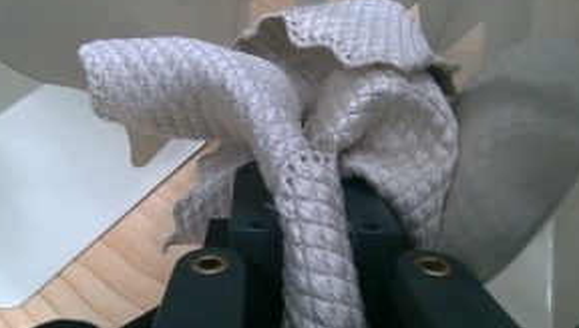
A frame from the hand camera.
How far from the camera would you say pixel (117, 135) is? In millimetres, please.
Roughly 198 mm from the viewpoint.
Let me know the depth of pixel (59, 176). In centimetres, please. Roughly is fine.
19 cm or so.
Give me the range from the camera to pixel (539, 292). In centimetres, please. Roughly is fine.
That's 17 cm.
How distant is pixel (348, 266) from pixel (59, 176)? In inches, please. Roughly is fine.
6 in
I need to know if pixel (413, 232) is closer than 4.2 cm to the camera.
no
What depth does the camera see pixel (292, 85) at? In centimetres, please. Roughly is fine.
Close to 10 cm.
